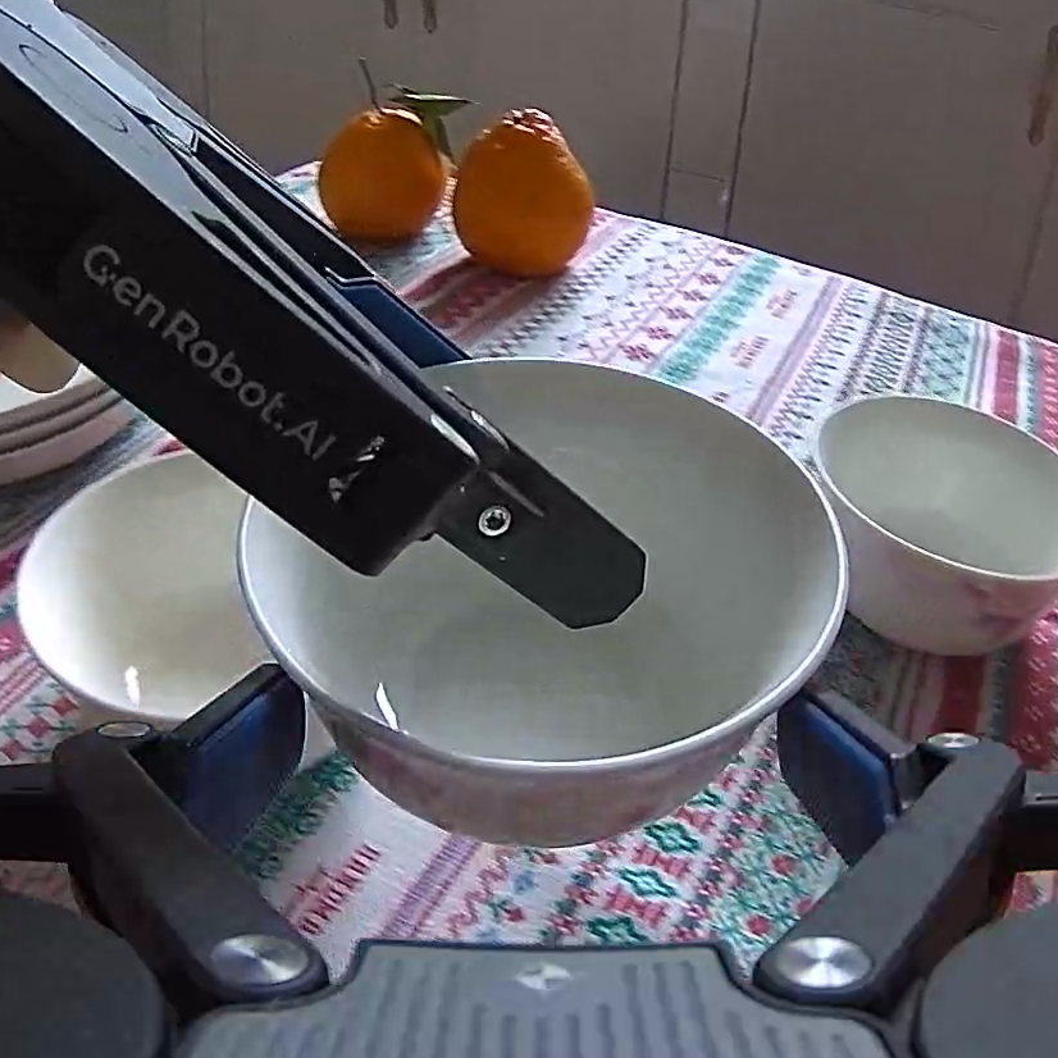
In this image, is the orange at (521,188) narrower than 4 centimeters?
No
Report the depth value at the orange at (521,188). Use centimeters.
50.1
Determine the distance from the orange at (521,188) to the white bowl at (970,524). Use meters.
0.293
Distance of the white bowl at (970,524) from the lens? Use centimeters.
33.9
